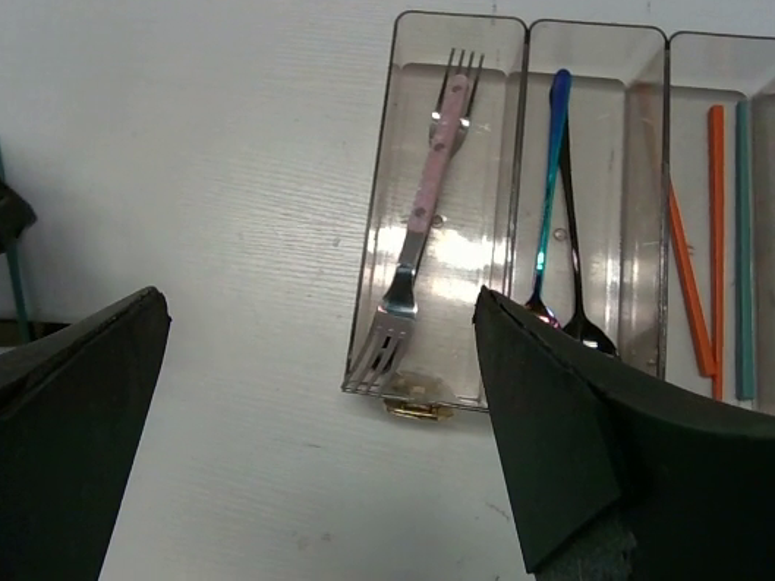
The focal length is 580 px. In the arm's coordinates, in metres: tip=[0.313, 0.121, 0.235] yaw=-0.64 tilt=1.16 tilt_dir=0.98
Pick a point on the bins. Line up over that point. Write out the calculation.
Bins: at (391, 171)
Where the gripper would land: (370, 351)
Gap right in the picture ≈ 0.013 m
Gap up in the picture ≈ 0.121 m
Picture right, in the arm's axes = (cos(yaw), sin(yaw)) = (cos(-0.64), sin(-0.64)) = (0.802, -0.597)
Picture up, in the arm's axes = (-sin(yaw), cos(yaw)) = (0.597, 0.802)
Move = gap right × picture right + gap up × picture up = 0.013 × (0.802, -0.597) + 0.121 × (0.597, 0.802) = (0.083, 0.089) m
New position = tip + move = (0.313, 0.121) + (0.083, 0.089) = (0.396, 0.210) m
Length of the move = √(0.083² + 0.089²) = 0.122 m
Lined up before moving (within 0.02 m)? 0.122 ≥ 0.02, so no
